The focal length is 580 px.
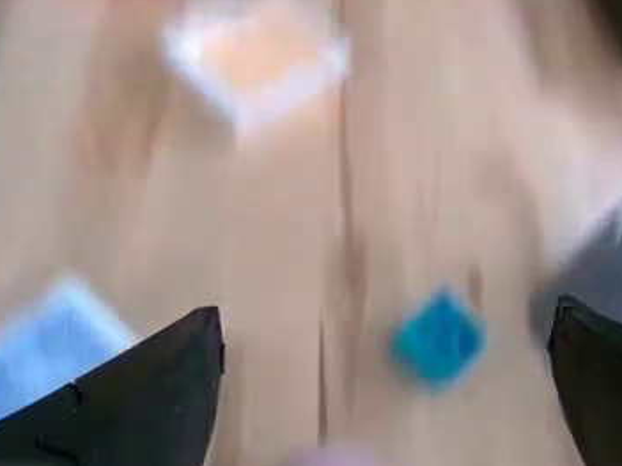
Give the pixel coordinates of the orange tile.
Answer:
(257, 54)

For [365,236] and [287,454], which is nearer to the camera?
[287,454]

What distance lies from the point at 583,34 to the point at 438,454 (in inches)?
14.03

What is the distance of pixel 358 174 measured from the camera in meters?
0.318

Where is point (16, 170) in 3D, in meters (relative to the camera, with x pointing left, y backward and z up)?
(0.134, -0.270, 0.028)

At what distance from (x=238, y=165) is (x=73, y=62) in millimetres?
102

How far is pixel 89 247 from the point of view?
0.261 m

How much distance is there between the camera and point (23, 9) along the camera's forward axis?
31.8 centimetres

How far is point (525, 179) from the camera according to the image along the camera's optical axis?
0.348 meters

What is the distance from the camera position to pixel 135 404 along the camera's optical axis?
71 mm

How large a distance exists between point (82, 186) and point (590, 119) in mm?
330

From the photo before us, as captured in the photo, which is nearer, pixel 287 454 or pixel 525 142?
pixel 287 454

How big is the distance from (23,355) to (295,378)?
107 millimetres

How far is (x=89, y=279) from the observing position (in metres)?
0.253

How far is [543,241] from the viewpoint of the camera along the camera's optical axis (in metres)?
0.327

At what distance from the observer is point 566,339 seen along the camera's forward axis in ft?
0.313

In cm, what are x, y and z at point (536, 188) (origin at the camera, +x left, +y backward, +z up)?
(-13.8, -34.6, 2.7)

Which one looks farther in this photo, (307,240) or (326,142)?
(326,142)
